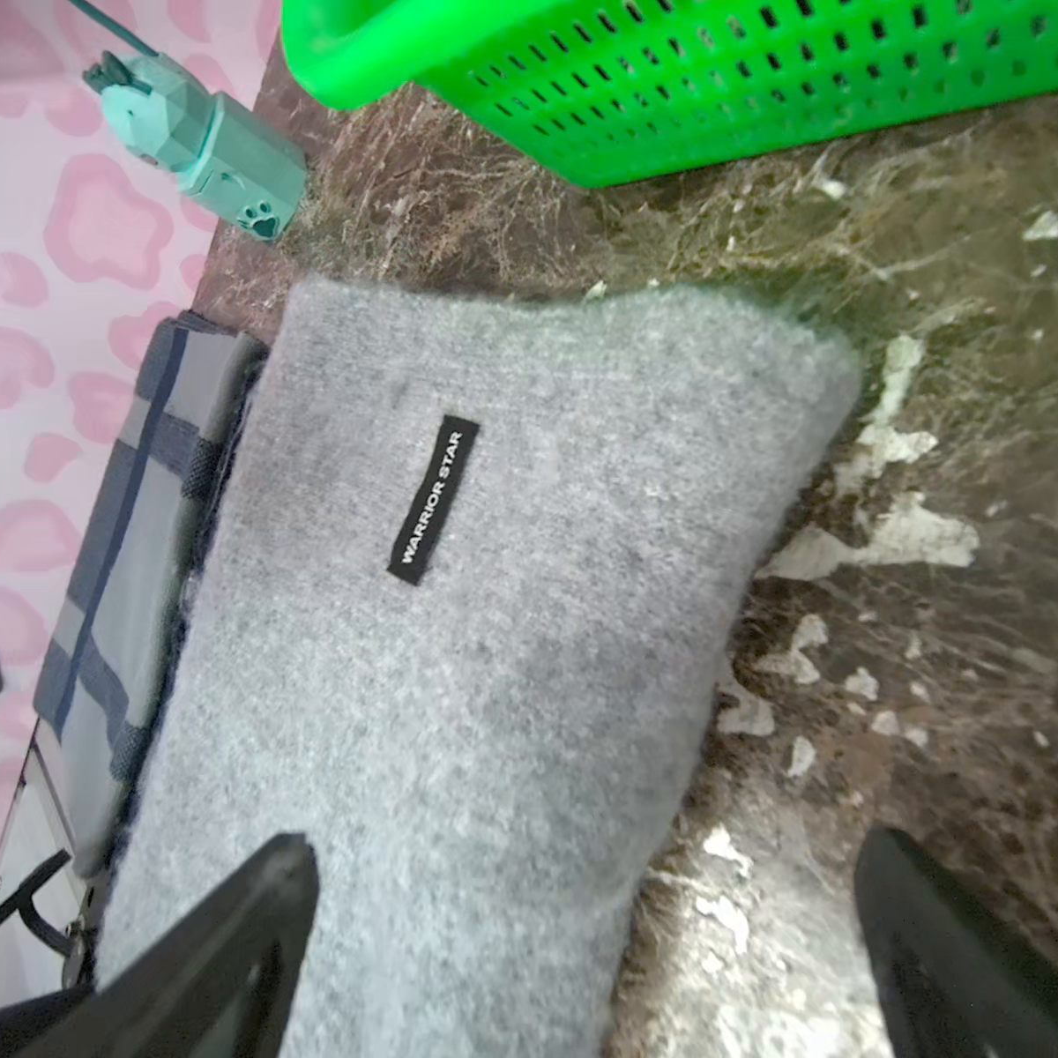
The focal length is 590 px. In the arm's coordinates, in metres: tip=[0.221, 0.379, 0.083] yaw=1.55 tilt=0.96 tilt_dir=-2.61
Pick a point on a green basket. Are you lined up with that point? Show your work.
Green basket: at (628, 90)
Where the gripper would land if lowered vertically: (750, 822)
Gap right in the picture ≈ 0.005 m (as if seen from straight overhead; perspective puts the point's pixel left of the landing spot)
Gap up in the picture ≈ 0.167 m
Picture right, in the arm's axes = (cos(yaw), sin(yaw)) = (cos(1.55), sin(1.55)) = (0.021, 1.000)
Picture up, in the arm's axes = (-sin(yaw), cos(yaw)) = (-1.000, 0.021)
Move = gap right · picture right + gap up · picture up = 0.005 · (0.021, 1.000) + 0.167 · (-1.000, 0.021) = (-0.167, 0.009) m
New position = tip + move = (0.221, 0.379) + (-0.167, 0.009) = (0.054, 0.388) m
Distance to move = √((-0.167)² + 0.009²) = 0.167 m
Lined up (within 0.02 m)? 0.167 ≥ 0.02, so no
